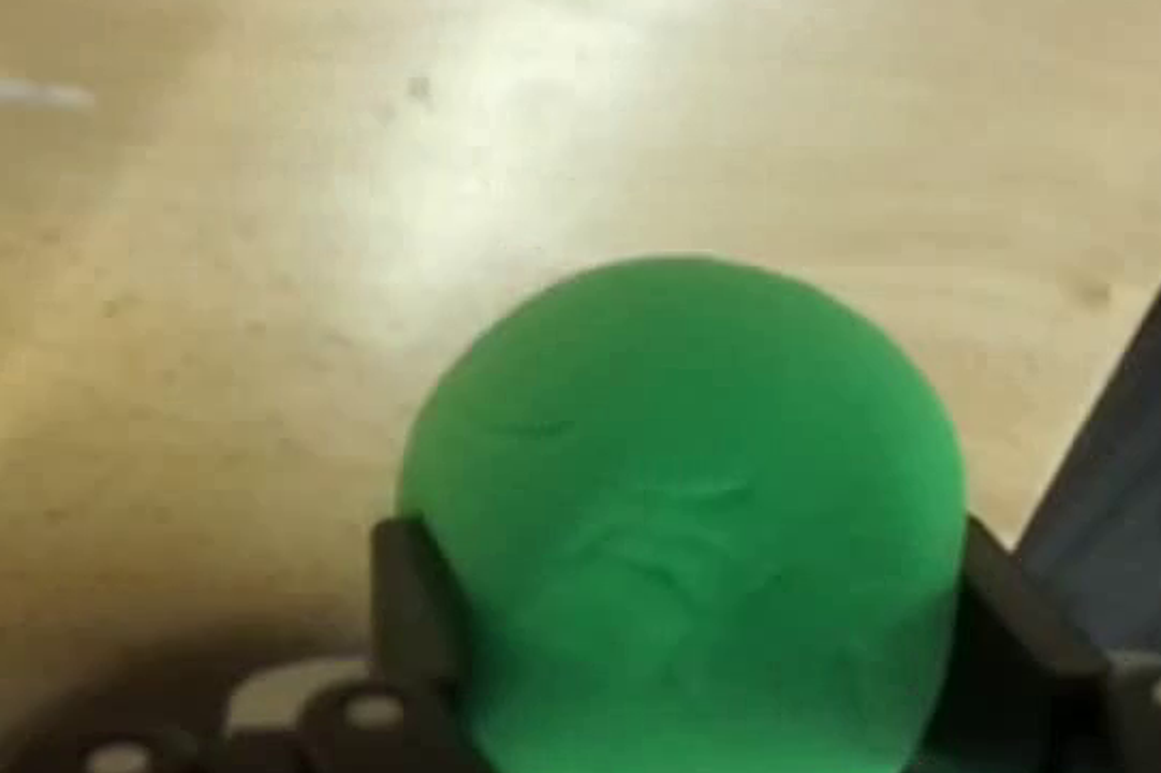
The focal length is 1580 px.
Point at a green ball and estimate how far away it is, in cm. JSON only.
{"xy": [685, 557], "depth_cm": 14.2}
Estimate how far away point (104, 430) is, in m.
0.237
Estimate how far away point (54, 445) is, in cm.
23.5
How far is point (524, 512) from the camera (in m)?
0.146
